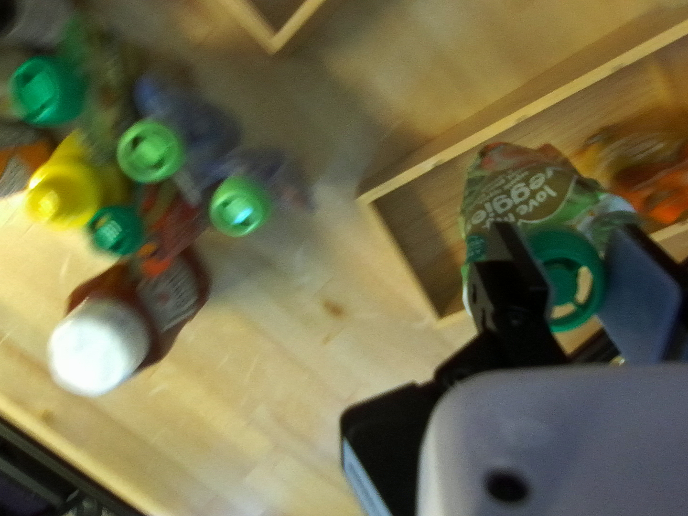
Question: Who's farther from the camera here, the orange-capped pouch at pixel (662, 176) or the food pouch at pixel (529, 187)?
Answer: The more distant is the orange-capped pouch.

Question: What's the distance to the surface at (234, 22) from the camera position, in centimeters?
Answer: It's 38.9 centimeters away.

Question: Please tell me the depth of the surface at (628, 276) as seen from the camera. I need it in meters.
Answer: 0.150 meters from the camera.

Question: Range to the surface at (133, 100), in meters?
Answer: 0.304 meters, roughly.

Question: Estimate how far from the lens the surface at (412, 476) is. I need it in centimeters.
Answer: Depth: 9.1 centimeters.

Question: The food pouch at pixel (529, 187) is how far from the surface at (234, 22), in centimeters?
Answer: Approximately 30.4 centimeters.

